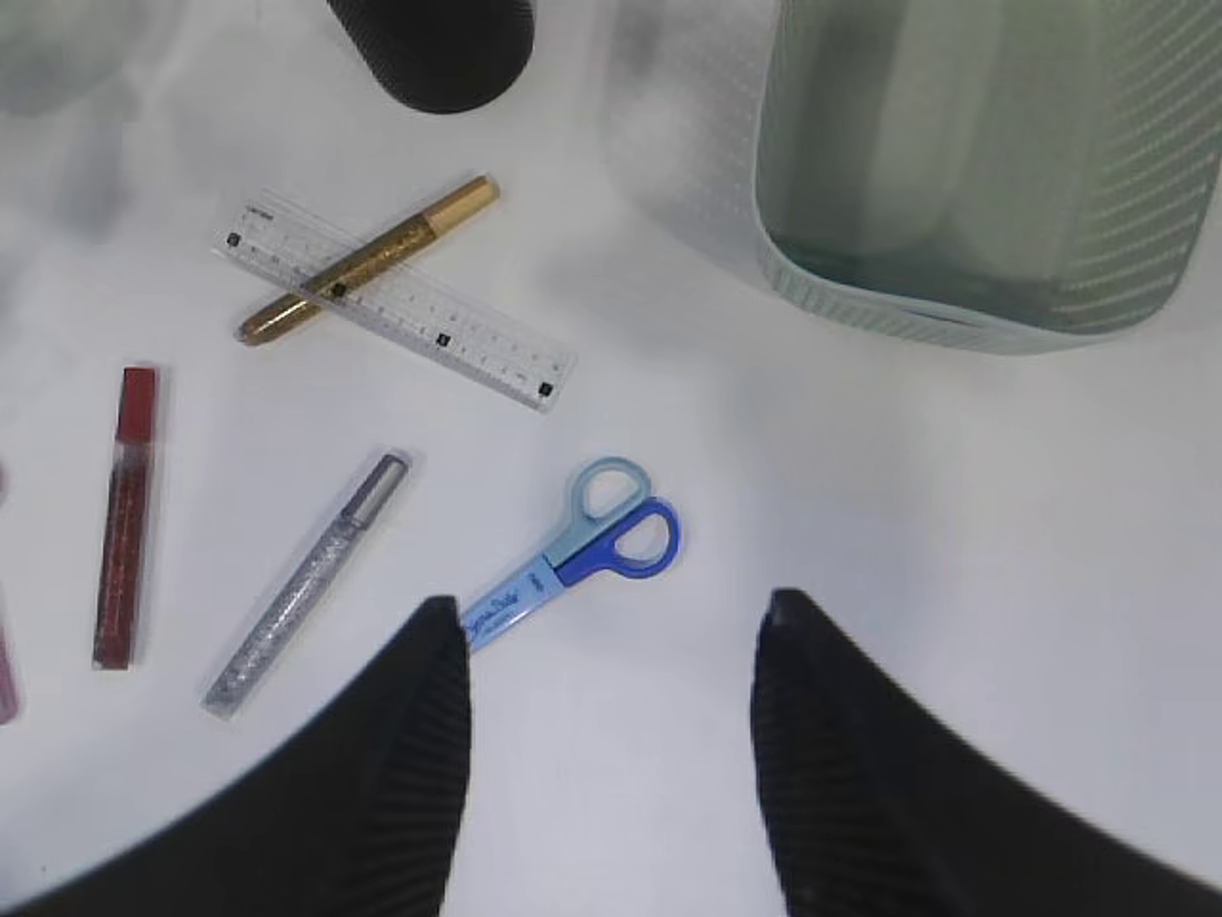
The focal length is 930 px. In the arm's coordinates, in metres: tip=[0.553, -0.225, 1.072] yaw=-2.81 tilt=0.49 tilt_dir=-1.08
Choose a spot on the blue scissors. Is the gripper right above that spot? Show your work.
Blue scissors: pixel (583, 549)
Spot straight below the gripper: (646, 516)
Error right in the image ≈ -0.027 m
Error up in the image ≈ -0.014 m
Image right, in the arm's axes = (cos(yaw), sin(yaw)) = (cos(-2.81), sin(-2.81)) = (-0.946, -0.326)
Image up, in the arm's axes = (-sin(yaw), cos(yaw)) = (0.326, -0.946)
Move = error right × image right + error up × image up = -0.027 × (-0.946, -0.326) + (-0.014) × (0.326, -0.946) = (0.021, 0.022) m
Target = tip + move = (0.553, -0.225) + (0.021, 0.022) = (0.574, -0.203) m
Length of the move = √(0.021² + 0.022²) = 0.030 m
Lined up (within 0.02 m)? 0.030 ≥ 0.02, so no
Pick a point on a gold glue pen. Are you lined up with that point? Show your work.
Gold glue pen: pixel (455, 209)
Spot straight below the gripper: (646, 516)
Error right in the image ≈ -0.085 m
Error up in the image ≈ 0.135 m
Image right, in the arm's axes = (cos(yaw), sin(yaw)) = (cos(-2.81), sin(-2.81)) = (-0.946, -0.326)
Image up, in the arm's axes = (-sin(yaw), cos(yaw)) = (0.326, -0.946)
Move = error right × image right + error up × image up = -0.085 × (-0.946, -0.326) + 0.135 × (0.326, -0.946) = (0.124, -0.100) m
Target = tip + move = (0.553, -0.225) + (0.124, -0.100) = (0.677, -0.325) m
Length of the move = √(0.124² + (-0.100)²) = 0.159 m
Lined up (within 0.02 m)? 0.159 ≥ 0.02, so no
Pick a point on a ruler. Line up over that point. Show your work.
Ruler: pixel (270, 237)
Spot straight below the gripper: (646, 516)
Error right in the image ≈ -0.164 m
Error up in the image ≈ 0.122 m
Image right, in the arm's axes = (cos(yaw), sin(yaw)) = (cos(-2.81), sin(-2.81)) = (-0.946, -0.326)
Image up, in the arm's axes = (-sin(yaw), cos(yaw)) = (0.326, -0.946)
Move = error right × image right + error up × image up = -0.164 × (-0.946, -0.326) + 0.122 × (0.326, -0.946) = (0.195, -0.062) m
Target = tip + move = (0.553, -0.225) + (0.195, -0.062) = (0.748, -0.287) m
Length of the move = √(0.195² + (-0.062)²) = 0.205 m
Already lined up (within 0.02 m)? 0.205 ≥ 0.02, so no
